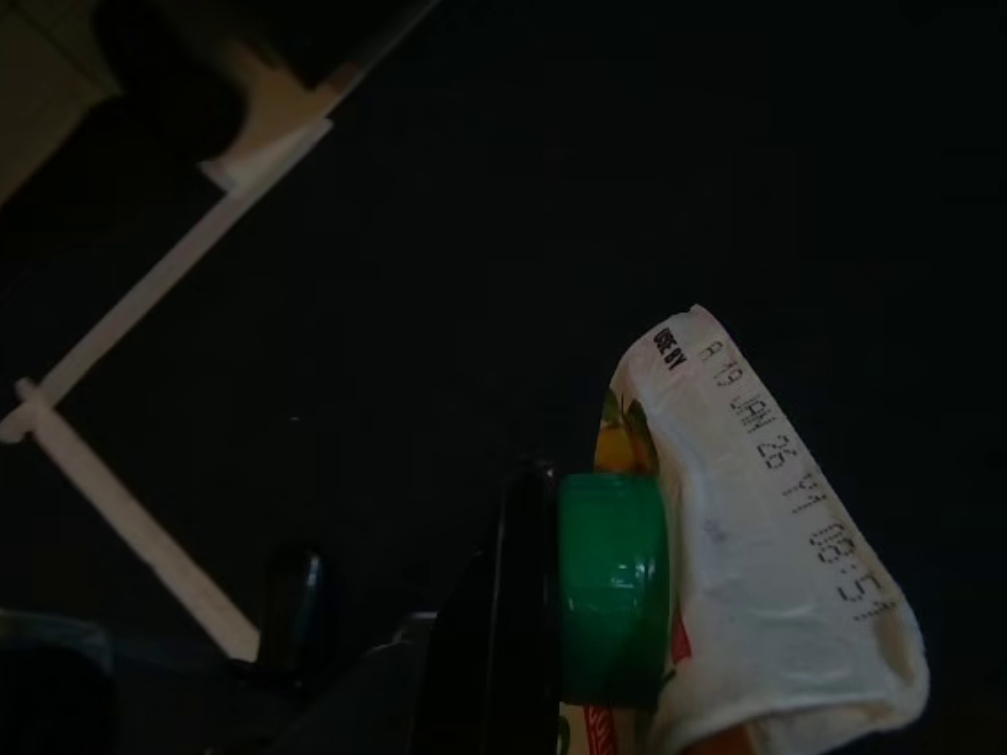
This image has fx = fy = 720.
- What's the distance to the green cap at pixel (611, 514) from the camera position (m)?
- 0.082 m
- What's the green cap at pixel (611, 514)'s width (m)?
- 0.011 m
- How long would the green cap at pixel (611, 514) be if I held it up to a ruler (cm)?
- 2.5 cm
